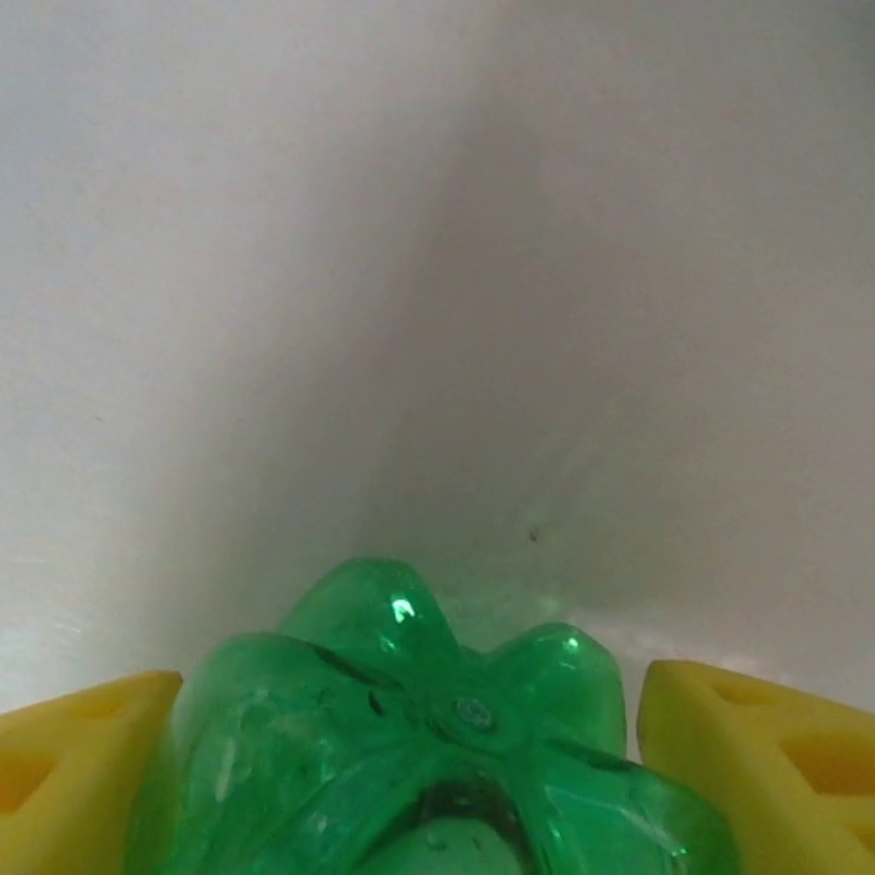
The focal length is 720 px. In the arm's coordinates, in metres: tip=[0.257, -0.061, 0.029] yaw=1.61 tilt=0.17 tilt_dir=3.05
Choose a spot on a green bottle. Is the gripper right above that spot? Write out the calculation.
Green bottle: at (349, 739)
Where the gripper would land: (413, 645)
Gap right in the image ≈ -0.007 m
Gap up in the image ≈ 0.015 m (measured parallel to the ground, though from here the point appears below the landing spot)
Image right, in the arm's axes = (cos(yaw), sin(yaw)) = (cos(1.61), sin(1.61)) = (-0.039, 0.999)
Image up, in the arm's axes = (-sin(yaw), cos(yaw)) = (-0.999, -0.039)
Move = gap right * image right + gap up * image up = -0.007 * (-0.039, 0.999) + 0.015 * (-0.999, -0.039) = (-0.015, -0.008) m
Goal = tip + move = (0.257, -0.061) + (-0.015, -0.008) = (0.242, -0.069) m
Length of the move = sqrt((-0.015)^2 + (-0.008)^2) = 0.017 m
Lined up (within 0.02 m)? 0.017 < 0.02, so yes
